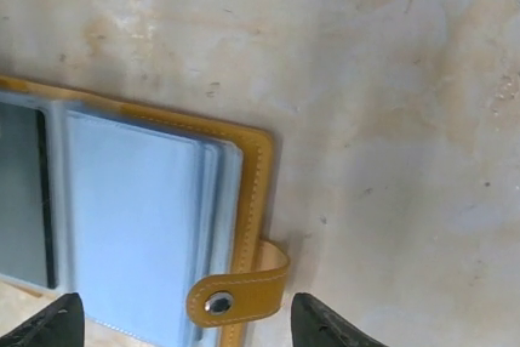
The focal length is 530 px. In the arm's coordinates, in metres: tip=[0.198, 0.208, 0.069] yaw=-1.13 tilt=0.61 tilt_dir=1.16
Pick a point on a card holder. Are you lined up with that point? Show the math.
Card holder: at (234, 297)
Where the gripper would land if lowered straight down: (246, 235)
Gap right in the image ≈ 0.005 m (measured parallel to the ground, though from here the point appears left of the landing spot)
Gap up in the image ≈ -0.013 m
Image right, in the arm's axes = (cos(yaw), sin(yaw)) = (cos(-1.13), sin(-1.13)) = (0.427, -0.904)
Image up, in the arm's axes = (-sin(yaw), cos(yaw)) = (0.904, 0.427)
Move = gap right · image right + gap up · image up = 0.005 · (0.427, -0.904) + (-0.013) · (0.904, 0.427) = (-0.010, -0.010) m
New position = tip + move = (0.198, 0.208) + (-0.010, -0.010) = (0.188, 0.198) m
Length of the move = √((-0.010)² + (-0.010)²) = 0.014 m
Lined up (within 0.02 m)? 0.014 < 0.02, so yes
